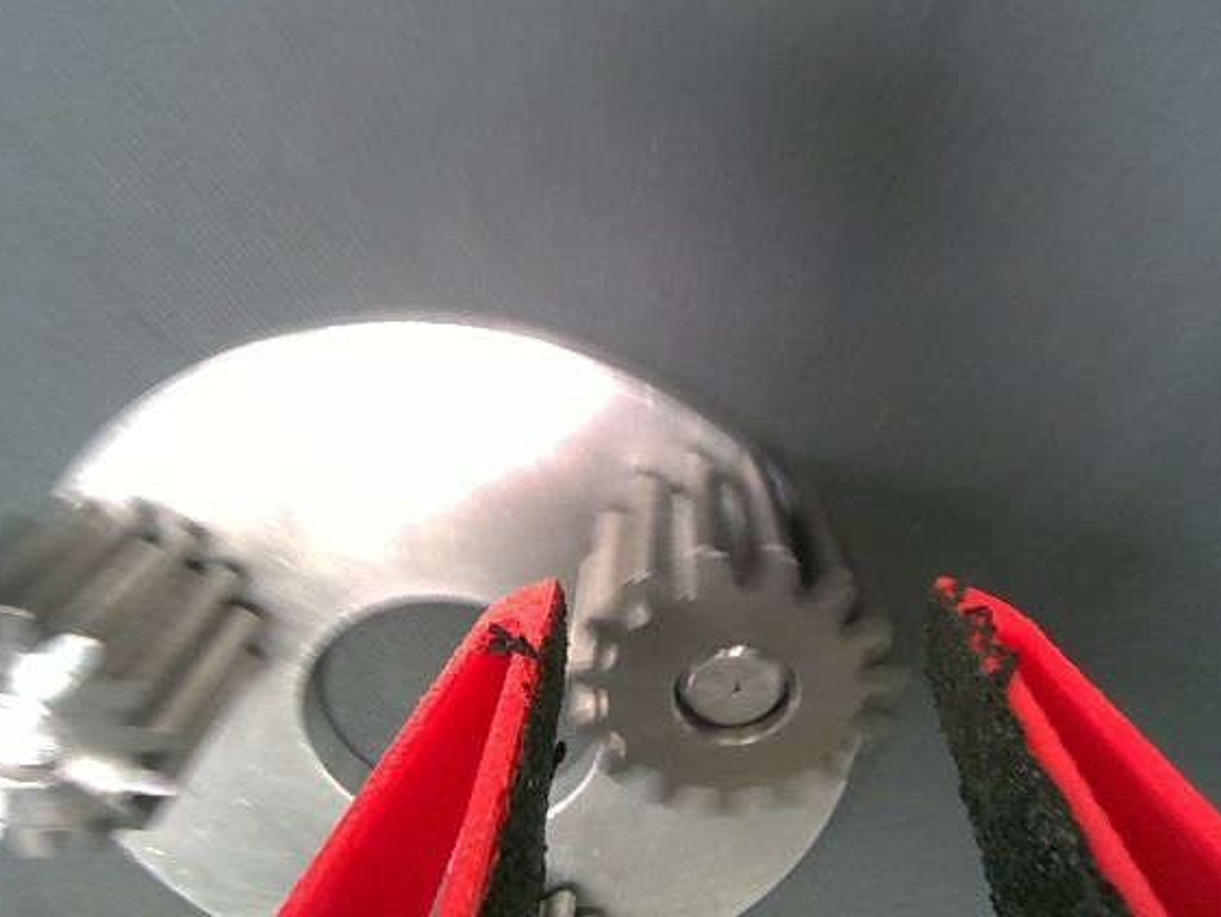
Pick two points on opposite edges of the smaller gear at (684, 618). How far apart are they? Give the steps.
True span ≈ 4.6 cm
Opposite edges: (601, 517), (814, 775)
Span in the image = √((814 − 601)² + (775 − 517)²) = 335 px
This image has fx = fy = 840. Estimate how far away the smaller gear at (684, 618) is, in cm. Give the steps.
Depth = focal length × true span / span in the image = 840 × 4.6 / 335 = 11.5 cm
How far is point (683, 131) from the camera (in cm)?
11.6
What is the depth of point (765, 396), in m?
0.130
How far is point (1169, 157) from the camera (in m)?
0.119
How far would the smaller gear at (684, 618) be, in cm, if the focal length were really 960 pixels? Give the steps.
Depth = focal length × true span / span in the image = 960 × 4.6 / 335 = 13.2 cm
